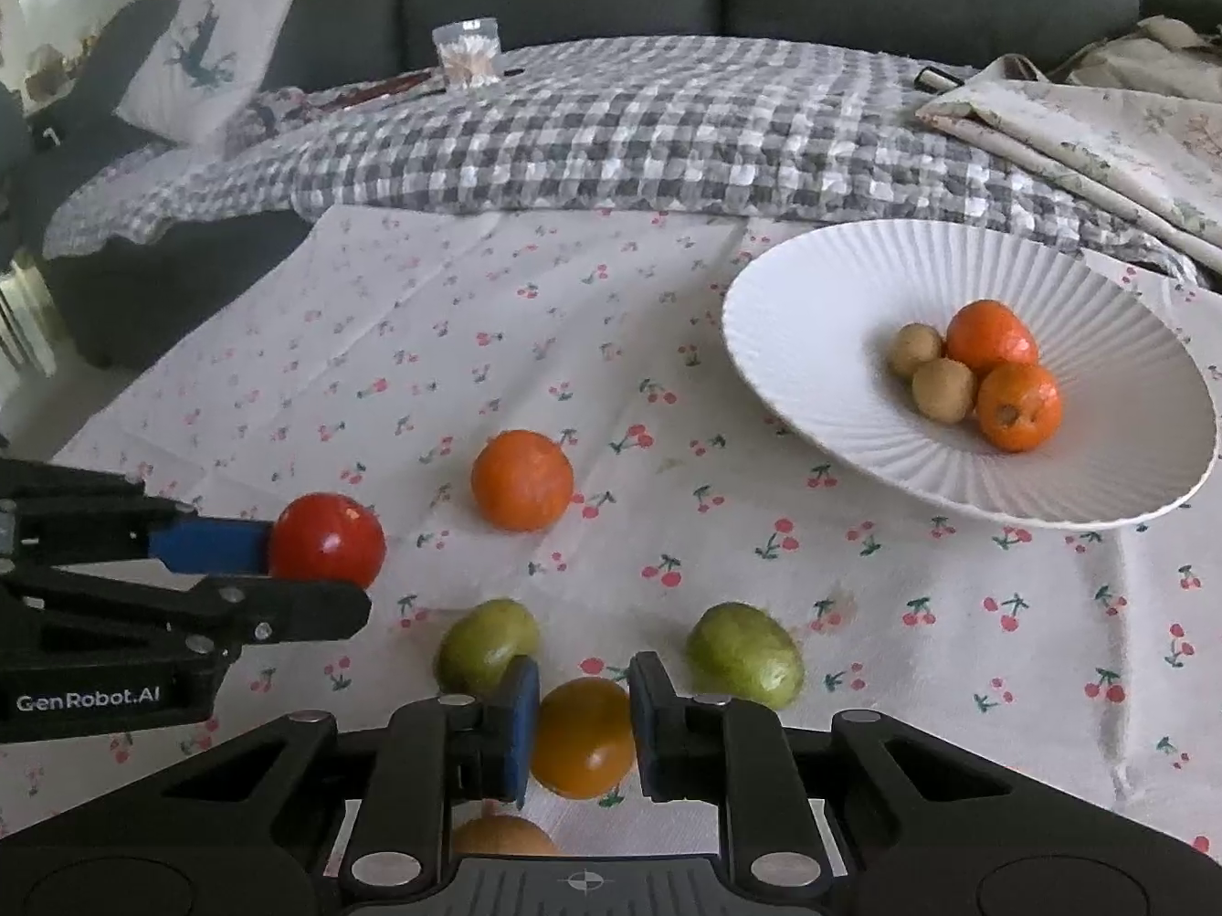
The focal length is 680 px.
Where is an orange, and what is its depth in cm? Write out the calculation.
Pixel: (522, 482)
Endpoints: (471, 480), (574, 480)
Size in the image = 574 − 471 = 103 px
Actual size ≈ 3.7 cm
Depth = focal length × actual size / size in the image = 680 × 3.7 / 103 = 24.4 cm
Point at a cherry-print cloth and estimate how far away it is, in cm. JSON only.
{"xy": [1136, 668], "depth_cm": 16.2}
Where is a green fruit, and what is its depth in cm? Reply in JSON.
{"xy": [741, 651], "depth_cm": 17.6}
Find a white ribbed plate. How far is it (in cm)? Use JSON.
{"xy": [812, 313], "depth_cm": 28.2}
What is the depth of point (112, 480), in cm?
18.4
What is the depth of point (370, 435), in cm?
31.9
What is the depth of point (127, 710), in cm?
11.5
